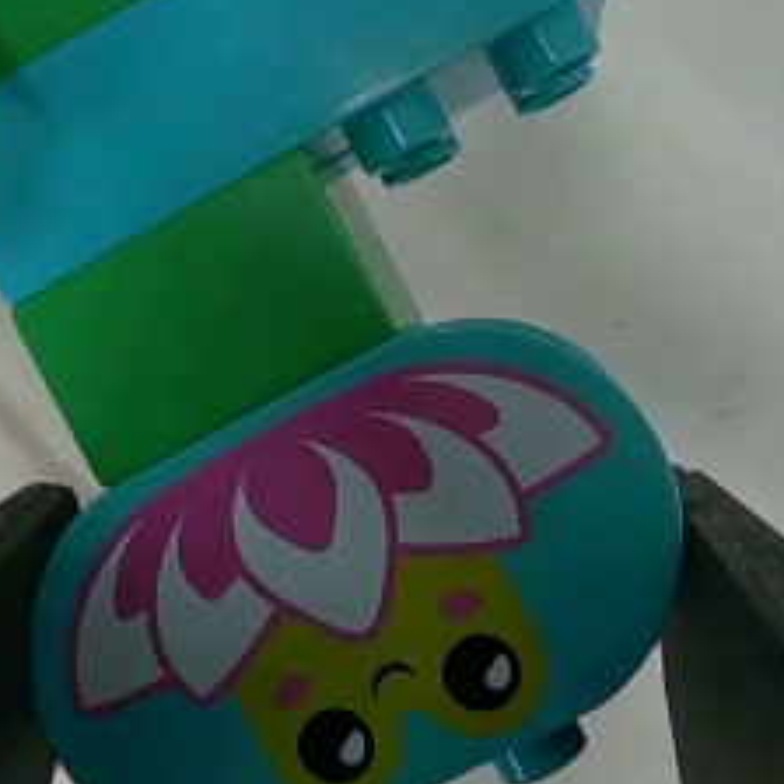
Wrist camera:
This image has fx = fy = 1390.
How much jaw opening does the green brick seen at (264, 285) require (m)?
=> 0.018 meters
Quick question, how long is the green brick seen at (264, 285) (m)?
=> 0.032 meters
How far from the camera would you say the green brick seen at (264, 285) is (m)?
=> 0.125 meters
